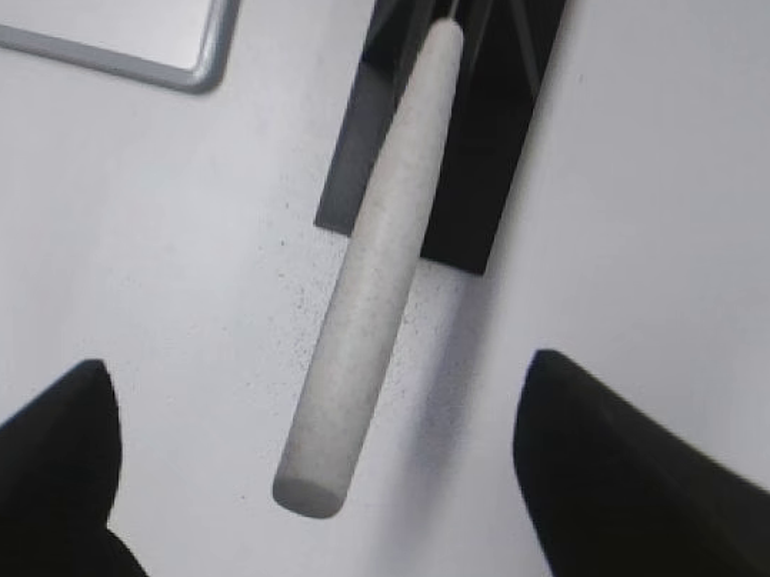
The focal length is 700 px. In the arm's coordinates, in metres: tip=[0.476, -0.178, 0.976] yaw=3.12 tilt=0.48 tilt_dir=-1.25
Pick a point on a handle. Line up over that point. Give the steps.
Handle: at (375, 277)
Spot straight below the gripper: (351, 373)
Error right in the picture: about 0.006 m
Error up in the picture: about 0.023 m
Picture right, in the arm's axes = (cos(yaw), sin(yaw)) = (cos(3.12), sin(3.12)) = (-1.000, 0.022)
Picture up, in the arm's axes = (-sin(yaw), cos(yaw)) = (-0.022, -1.000)
Move = error right * picture right + error up * picture up = 0.006 * (-1.000, 0.022) + 0.023 * (-0.022, -1.000) = (-0.007, -0.023) m
Target = tip + move = (0.476, -0.178) + (-0.007, -0.023) = (0.469, -0.201) m
Distance to move = sqrt((-0.007)^2 + (-0.023)^2) = 0.024 m
Lined up already (within 0.02 m)? 0.024 >= 0.02, so no
